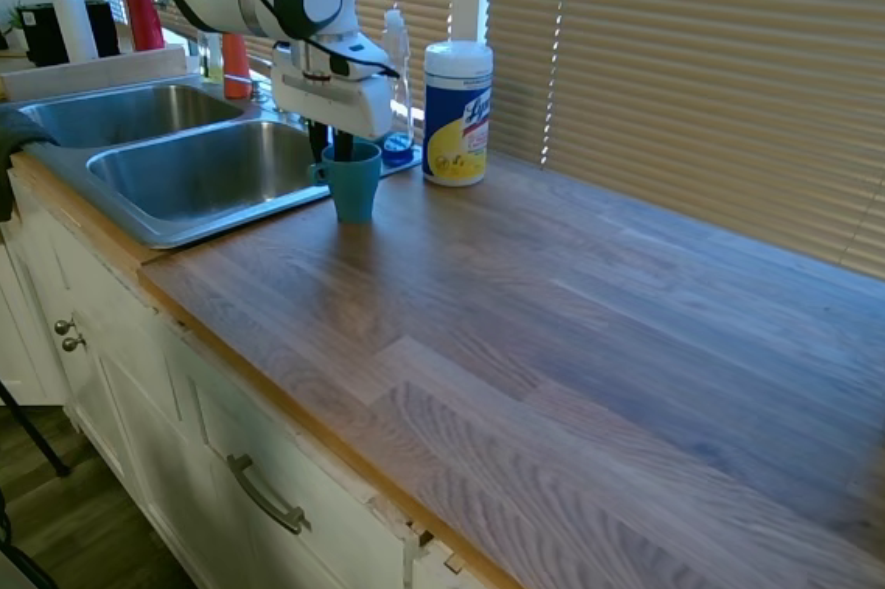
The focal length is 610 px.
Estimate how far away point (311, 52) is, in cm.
74.3
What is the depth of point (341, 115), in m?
0.792
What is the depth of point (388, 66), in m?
0.757
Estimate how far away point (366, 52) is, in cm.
74.5
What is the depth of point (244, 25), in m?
0.666
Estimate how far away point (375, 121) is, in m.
0.760
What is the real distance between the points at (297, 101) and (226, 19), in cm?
18.1
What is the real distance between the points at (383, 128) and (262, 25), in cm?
19.1
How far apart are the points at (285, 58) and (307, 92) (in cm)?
5.4
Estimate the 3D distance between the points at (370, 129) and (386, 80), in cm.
6.4
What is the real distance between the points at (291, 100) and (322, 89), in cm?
6.9
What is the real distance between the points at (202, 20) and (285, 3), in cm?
12.2
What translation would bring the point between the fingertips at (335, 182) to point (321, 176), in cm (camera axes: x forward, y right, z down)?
-0.3, -2.0, -0.9
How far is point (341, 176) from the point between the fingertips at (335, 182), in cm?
3.5
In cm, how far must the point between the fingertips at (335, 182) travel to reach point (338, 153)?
6.2
